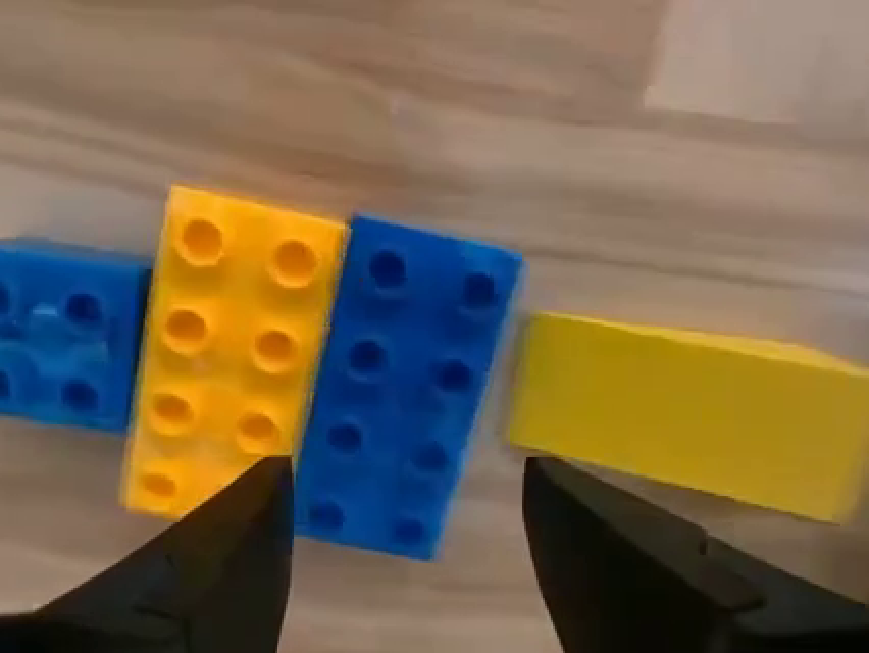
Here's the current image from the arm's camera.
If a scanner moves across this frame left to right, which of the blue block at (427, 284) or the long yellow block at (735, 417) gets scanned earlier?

The blue block

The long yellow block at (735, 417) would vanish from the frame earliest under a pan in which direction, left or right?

Left

